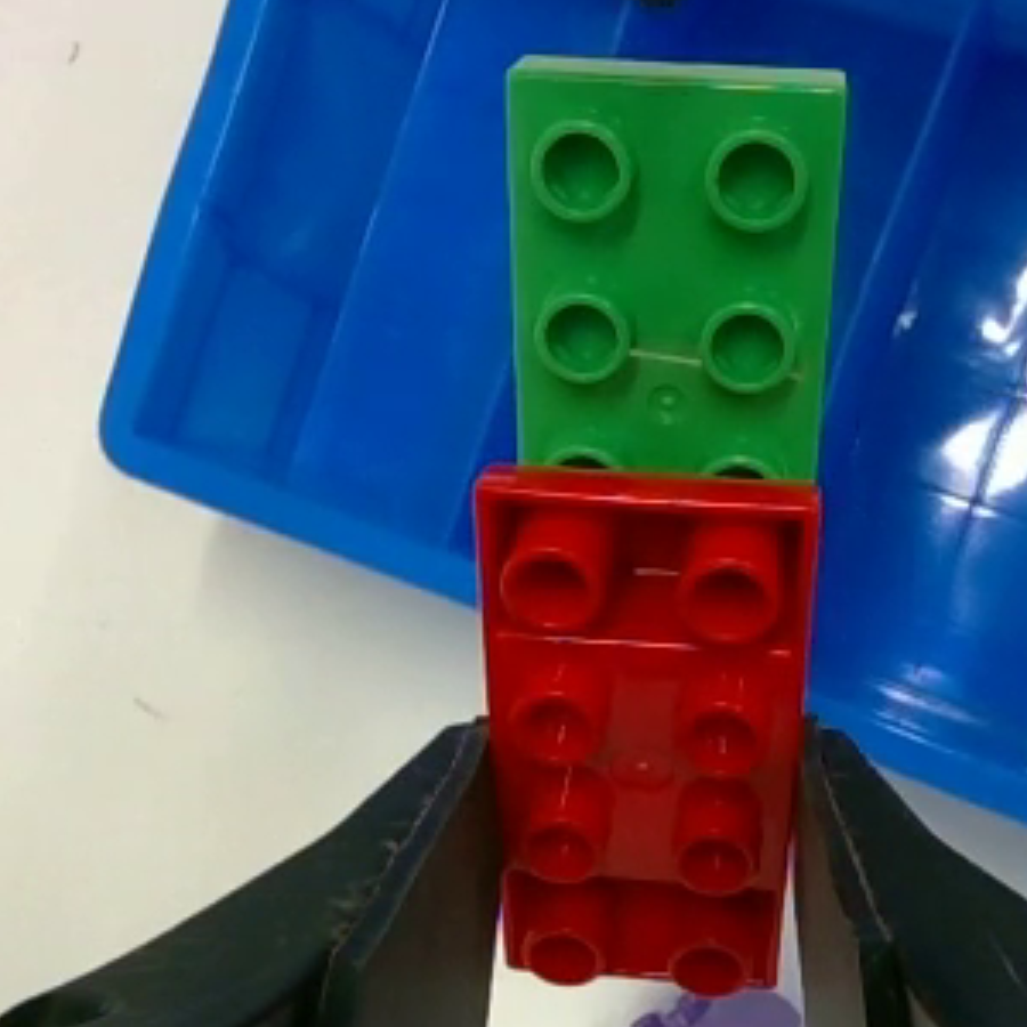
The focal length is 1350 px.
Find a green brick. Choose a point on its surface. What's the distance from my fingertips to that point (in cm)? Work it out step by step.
Where the fingertips would meet: pixel (647, 759), depth ≈ 14.9 cm
Green brick: pixel (676, 186), depth ≈ 12.6 cm
Ahead = object depth - fingertip depth = 12.6 - 14.9 = -2.3 cm
Right of the fingertips ≈ 0.4 cm
Down from the fingertips ≈ -5.6 cm
Total distance = √(ahead² + right² + down²) = √((-2.3)² + 0.4² + (-5.6)²) = 6.1 cm
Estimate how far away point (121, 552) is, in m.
0.43
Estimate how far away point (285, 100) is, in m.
0.35
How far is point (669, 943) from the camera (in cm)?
14.6
